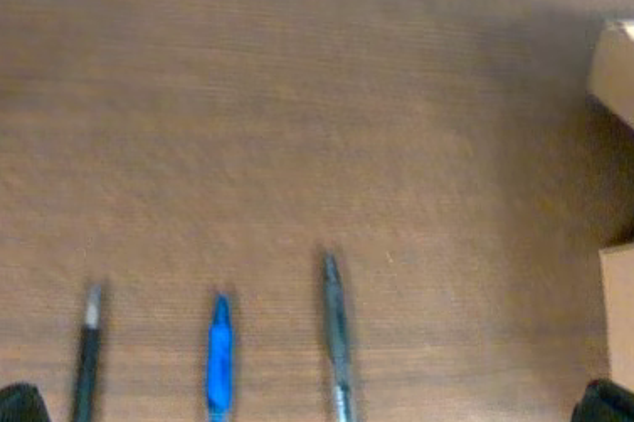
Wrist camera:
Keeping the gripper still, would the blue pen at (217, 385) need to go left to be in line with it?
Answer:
No
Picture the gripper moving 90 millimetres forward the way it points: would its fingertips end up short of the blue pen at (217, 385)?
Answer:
Yes
